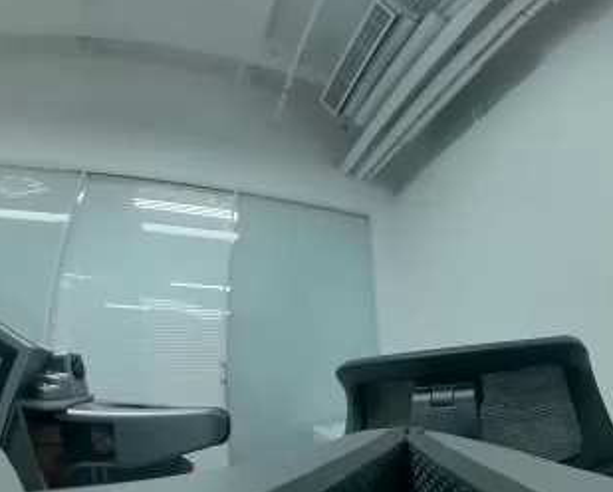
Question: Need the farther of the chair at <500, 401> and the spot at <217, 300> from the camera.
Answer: The spot at <217, 300>

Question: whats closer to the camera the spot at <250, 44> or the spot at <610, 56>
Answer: The spot at <610, 56>

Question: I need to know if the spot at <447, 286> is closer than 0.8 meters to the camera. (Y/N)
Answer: N

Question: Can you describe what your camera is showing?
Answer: It is a low, upward-tilted view of a room with dark office chair parts in front of glass panels, a plain pale wall, and pipes and a vent overhead.

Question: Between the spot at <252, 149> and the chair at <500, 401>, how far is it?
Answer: Approx. 2.44 meters

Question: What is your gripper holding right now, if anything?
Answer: Nothing that can be seen

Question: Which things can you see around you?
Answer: Chair backrest, armrest, glass panels, wall, ceiling pipes, vent

